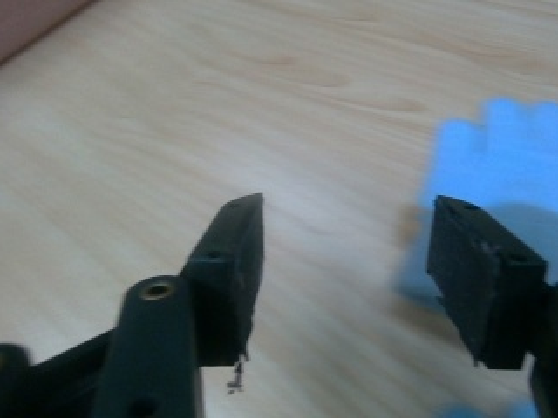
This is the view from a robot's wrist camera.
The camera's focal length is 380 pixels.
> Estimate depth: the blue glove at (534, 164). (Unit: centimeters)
Roughly 16.4 centimeters.
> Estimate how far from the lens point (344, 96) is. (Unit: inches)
8.8 inches.
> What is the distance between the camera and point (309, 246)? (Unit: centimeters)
Roughly 17.7 centimeters from the viewpoint.
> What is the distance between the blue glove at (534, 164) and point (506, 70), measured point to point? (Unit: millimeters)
It's about 78 millimeters.
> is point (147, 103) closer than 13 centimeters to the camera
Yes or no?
No.
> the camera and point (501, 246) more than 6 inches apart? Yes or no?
No.
